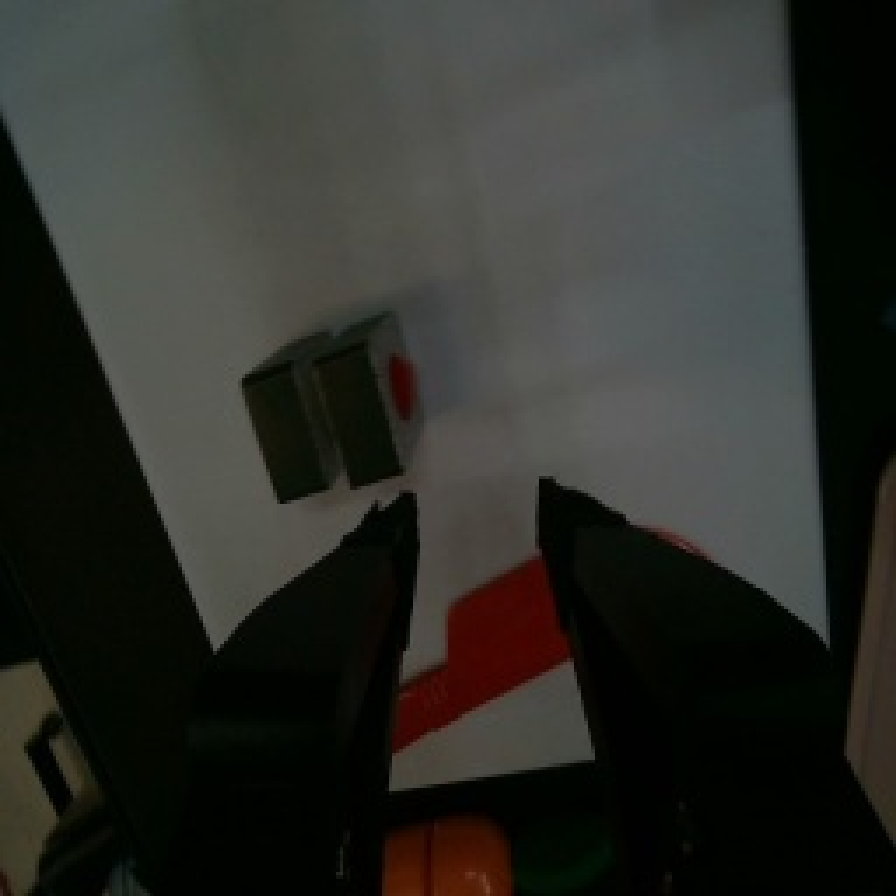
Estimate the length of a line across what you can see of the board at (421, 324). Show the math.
Physical size ≈ 26.9 cm
Edge pixels: (99, 347), (804, 297)
Size in the image = √((804 − 99)² + (347 − 297)²) = 707 px
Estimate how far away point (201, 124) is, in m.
0.194
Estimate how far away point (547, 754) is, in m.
0.256
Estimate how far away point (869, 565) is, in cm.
20.5
